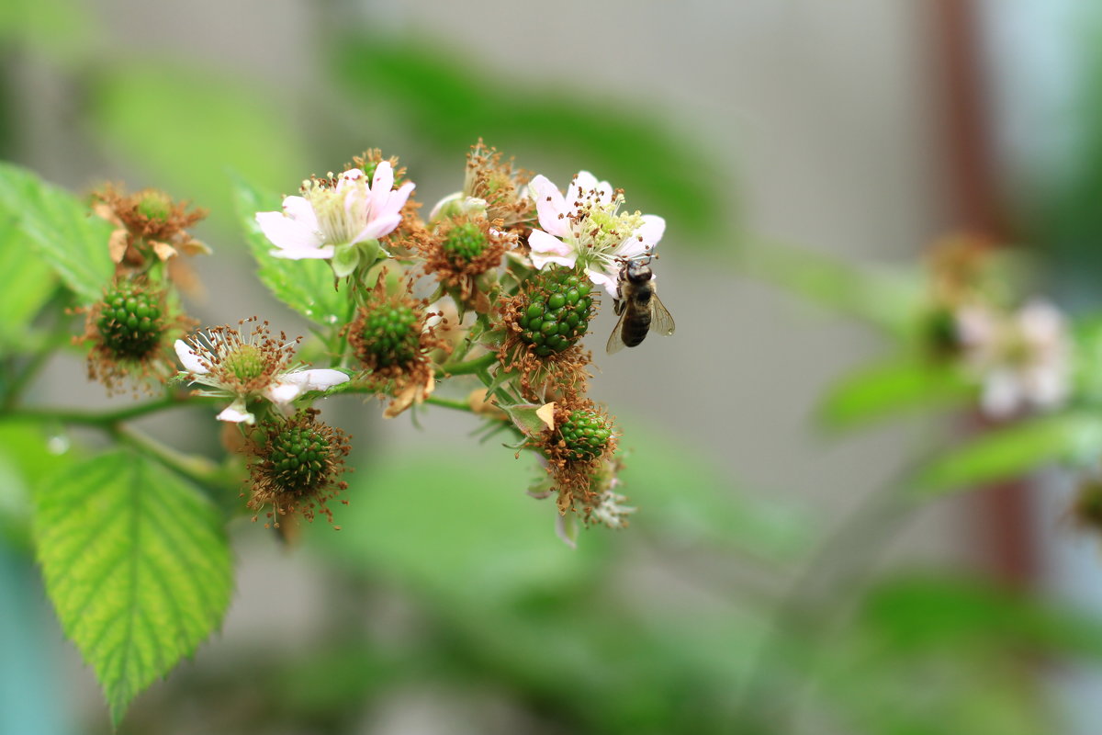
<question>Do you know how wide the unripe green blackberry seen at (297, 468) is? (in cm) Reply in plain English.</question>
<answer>1.6 cm wide.</answer>
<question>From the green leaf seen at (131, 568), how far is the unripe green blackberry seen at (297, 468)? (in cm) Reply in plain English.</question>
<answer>Around 3.6 cm, point to point.</answer>
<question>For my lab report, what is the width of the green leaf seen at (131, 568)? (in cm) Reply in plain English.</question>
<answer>About 3.3 cm, judging by the image.</answer>
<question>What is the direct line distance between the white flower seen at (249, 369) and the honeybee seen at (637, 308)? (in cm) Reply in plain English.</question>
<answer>About 5.7 cm apart.</answer>
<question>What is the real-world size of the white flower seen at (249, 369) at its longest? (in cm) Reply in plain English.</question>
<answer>I make the white flower seen at (249, 369) about 2.4 cm.</answer>
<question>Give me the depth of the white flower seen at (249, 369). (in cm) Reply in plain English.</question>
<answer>The depth is 19.6 cm.</answer>
